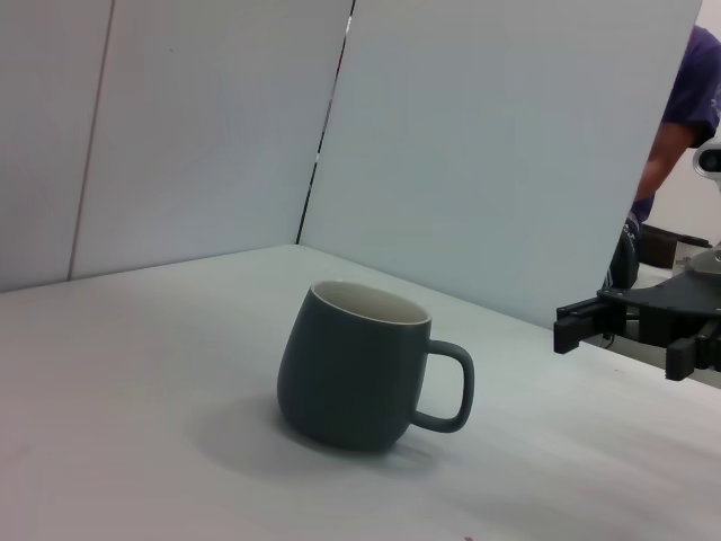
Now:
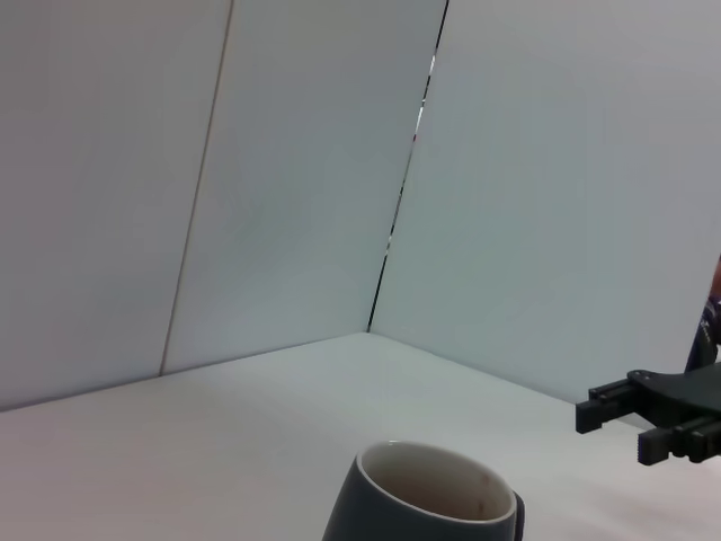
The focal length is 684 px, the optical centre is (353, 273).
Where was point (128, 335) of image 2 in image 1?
[31, 234]
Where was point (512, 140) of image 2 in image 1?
[448, 44]
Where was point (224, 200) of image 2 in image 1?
[135, 90]
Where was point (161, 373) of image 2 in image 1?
[70, 278]
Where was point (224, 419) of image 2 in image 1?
[139, 323]
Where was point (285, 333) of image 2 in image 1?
[209, 241]
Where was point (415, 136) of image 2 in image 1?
[348, 38]
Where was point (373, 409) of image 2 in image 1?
hidden
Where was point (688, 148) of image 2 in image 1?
[623, 56]
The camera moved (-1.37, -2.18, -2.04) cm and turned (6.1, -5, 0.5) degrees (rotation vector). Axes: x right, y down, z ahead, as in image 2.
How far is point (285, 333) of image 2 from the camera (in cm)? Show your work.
Same point in image 1: (209, 241)
Lens distortion: small
Without the rotation = (209, 241) rotated by (-6.1, 5, -0.5) degrees = (270, 315)
Parallax in y = 315 − 333 = -18 px
Pixels from centre = 315 − 273 = 42 px
Depth = (focal length × move down − pixels from centre × move ahead) ÷ parallax = (684 × (-2.18) − 42 × (-2.04)) ÷ (-18) = (-1491.12 − (-85.68)) ÷ (-18) = -1405.44 ÷ (-18) = 78.1 cm
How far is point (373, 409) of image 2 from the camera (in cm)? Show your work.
Same point in image 1: hidden, so can't triangulate
Estimated depth ≈ 67.3 cm
